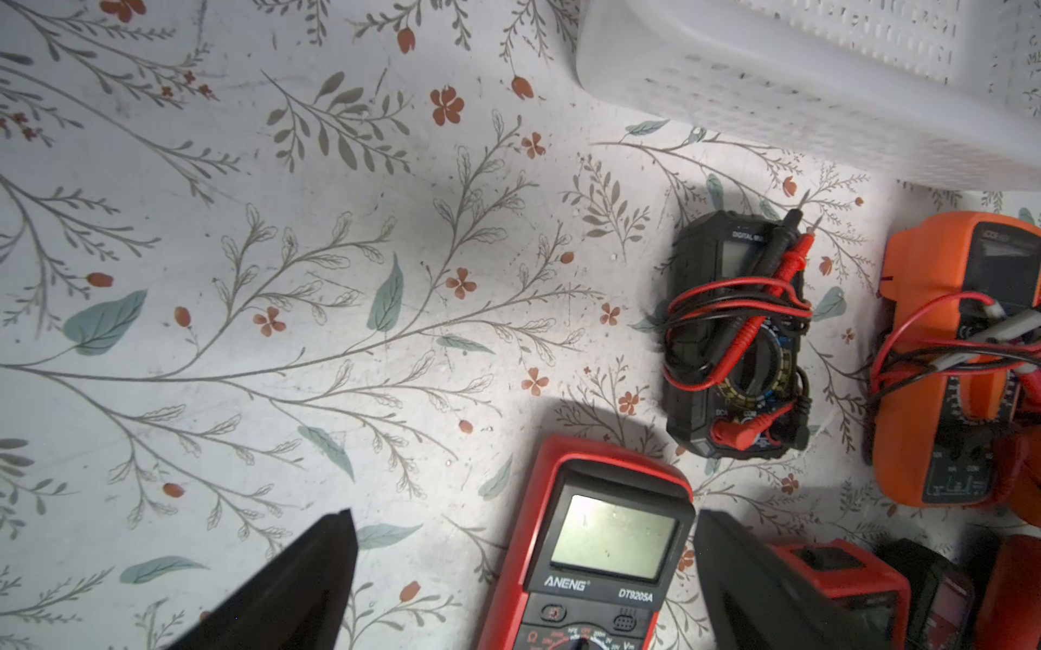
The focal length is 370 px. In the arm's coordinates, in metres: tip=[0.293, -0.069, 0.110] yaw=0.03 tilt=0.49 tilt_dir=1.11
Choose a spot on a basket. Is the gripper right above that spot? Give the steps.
Basket: pixel (898, 89)
Going straight down, the gripper lands at: (473, 421)
Error right in the picture ~ 0.111 m
Error up in the picture ~ 0.115 m
Picture right, in the arm's axes = (cos(yaw), sin(yaw)) = (cos(0.03), sin(0.03)) = (1.000, 0.030)
Picture up, in the arm's axes = (-sin(yaw), cos(yaw)) = (-0.030, 1.000)
Move = error right * picture right + error up * picture up = 0.111 * (1.000, 0.030) + 0.115 * (-0.030, 1.000) = (0.108, 0.118) m
Goal = tip + move = (0.293, -0.069) + (0.108, 0.118) = (0.401, 0.049) m
Length of the move = sqrt(0.108**2 + 0.118**2) = 0.160 m
Lined up (within 0.02 m)? 0.160 >= 0.02, so no
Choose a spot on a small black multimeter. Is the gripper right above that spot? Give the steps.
Small black multimeter: pixel (721, 245)
Going straight down, the gripper lands at: (473, 421)
Error right in the picture ~ 0.122 m
Error up in the picture ~ 0.084 m
Picture right, in the arm's axes = (cos(yaw), sin(yaw)) = (cos(0.03), sin(0.03)) = (1.000, 0.030)
Picture up, in the arm's axes = (-sin(yaw), cos(yaw)) = (-0.030, 1.000)
Move = error right * picture right + error up * picture up = 0.122 * (1.000, 0.030) + 0.084 * (-0.030, 1.000) = (0.119, 0.088) m
Goal = tip + move = (0.293, -0.069) + (0.119, 0.088) = (0.412, 0.019) m
Length of the move = sqrt(0.119**2 + 0.088**2) = 0.148 m
Lined up (within 0.02 m)? 0.148 >= 0.02, so no
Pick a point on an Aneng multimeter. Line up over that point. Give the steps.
Aneng multimeter: pixel (605, 518)
Going straight down, the gripper lands at: (473, 421)
Error right in the picture ~ 0.059 m
Error up in the picture ~ -0.041 m
Picture right, in the arm's axes = (cos(yaw), sin(yaw)) = (cos(0.03), sin(0.03)) = (1.000, 0.030)
Picture up, in the arm's axes = (-sin(yaw), cos(yaw)) = (-0.030, 1.000)
Move = error right * picture right + error up * picture up = 0.059 * (1.000, 0.030) + (-0.041) * (-0.030, 1.000) = (0.060, -0.039) m
Goal = tip + move = (0.293, -0.069) + (0.060, -0.039) = (0.353, -0.108) m
Length of the move = sqrt(0.060**2 + (-0.039)**2) = 0.072 m
Already lined up (within 0.02 m)? 0.072 >= 0.02, so no
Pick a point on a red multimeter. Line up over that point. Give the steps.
Red multimeter: pixel (847, 574)
Going straight down, the gripper lands at: (473, 421)
Error right in the picture ~ 0.219 m
Error up in the picture ~ -0.095 m
Picture right, in the arm's axes = (cos(yaw), sin(yaw)) = (cos(0.03), sin(0.03)) = (1.000, 0.030)
Picture up, in the arm's axes = (-sin(yaw), cos(yaw)) = (-0.030, 1.000)
Move = error right * picture right + error up * picture up = 0.219 * (1.000, 0.030) + (-0.095) * (-0.030, 1.000) = (0.222, -0.088) m
Goal = tip + move = (0.293, -0.069) + (0.222, -0.088) = (0.515, -0.157) m
Length of the move = sqrt(0.222**2 + (-0.088)**2) = 0.239 m
Already lined up (within 0.02 m)? 0.239 >= 0.02, so no
